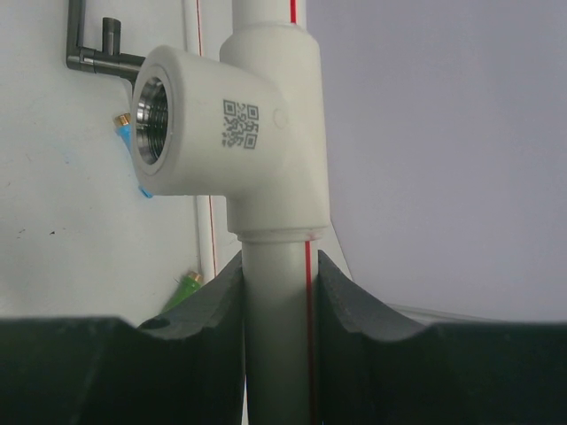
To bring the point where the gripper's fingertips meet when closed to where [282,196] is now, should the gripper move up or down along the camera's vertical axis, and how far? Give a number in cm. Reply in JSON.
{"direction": "up", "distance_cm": 2.4}

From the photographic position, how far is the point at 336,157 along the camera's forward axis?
0.667 m

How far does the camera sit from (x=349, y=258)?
0.772m

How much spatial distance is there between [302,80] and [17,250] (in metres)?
0.397

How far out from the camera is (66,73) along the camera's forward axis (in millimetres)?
408

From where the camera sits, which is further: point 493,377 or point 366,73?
point 366,73

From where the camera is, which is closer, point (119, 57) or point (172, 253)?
point (119, 57)

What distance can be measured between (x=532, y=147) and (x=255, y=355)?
507 mm

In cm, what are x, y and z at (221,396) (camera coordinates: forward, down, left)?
(7.0, 3.6, 1.3)

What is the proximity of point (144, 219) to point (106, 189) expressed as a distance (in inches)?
2.37

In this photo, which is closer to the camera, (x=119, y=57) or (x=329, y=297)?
(x=329, y=297)

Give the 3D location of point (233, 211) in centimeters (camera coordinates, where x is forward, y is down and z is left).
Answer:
(10.9, -0.2, 1.6)

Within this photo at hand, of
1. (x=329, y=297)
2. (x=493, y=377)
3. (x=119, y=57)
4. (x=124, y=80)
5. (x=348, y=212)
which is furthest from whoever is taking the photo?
(x=348, y=212)

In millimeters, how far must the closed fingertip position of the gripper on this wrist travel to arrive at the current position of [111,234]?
356

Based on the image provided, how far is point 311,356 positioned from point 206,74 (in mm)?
88

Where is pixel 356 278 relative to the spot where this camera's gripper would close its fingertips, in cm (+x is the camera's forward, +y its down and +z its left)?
(64.0, 12.2, -16.6)

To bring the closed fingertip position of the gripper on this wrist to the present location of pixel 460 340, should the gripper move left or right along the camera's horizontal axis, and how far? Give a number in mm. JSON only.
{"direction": "right", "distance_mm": 19}

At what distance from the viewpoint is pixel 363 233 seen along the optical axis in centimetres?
71.3

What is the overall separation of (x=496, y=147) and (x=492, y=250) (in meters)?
0.174

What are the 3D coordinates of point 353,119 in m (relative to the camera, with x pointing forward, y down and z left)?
(0.605, -0.173, -0.120)

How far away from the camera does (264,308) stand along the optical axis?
10.9 centimetres

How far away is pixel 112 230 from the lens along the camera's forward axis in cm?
43.3

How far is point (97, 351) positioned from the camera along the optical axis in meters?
0.033

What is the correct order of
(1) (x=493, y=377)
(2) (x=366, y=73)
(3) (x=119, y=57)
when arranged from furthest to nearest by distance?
(2) (x=366, y=73) → (3) (x=119, y=57) → (1) (x=493, y=377)

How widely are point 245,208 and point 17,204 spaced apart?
0.380 metres

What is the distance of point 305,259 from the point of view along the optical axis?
110 millimetres

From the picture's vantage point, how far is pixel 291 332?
0.108 m
